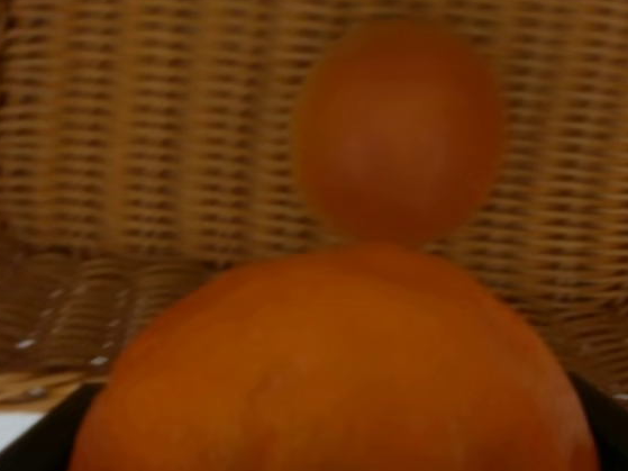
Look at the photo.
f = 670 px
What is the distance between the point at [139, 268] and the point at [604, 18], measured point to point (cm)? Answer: about 18.5 cm
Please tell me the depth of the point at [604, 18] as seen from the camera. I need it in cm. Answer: about 24.1 cm
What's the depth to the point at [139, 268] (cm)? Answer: about 23.9 cm
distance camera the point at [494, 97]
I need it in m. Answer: about 0.206 m
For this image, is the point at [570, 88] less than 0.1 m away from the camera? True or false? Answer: false
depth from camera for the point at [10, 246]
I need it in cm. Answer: about 23.8 cm
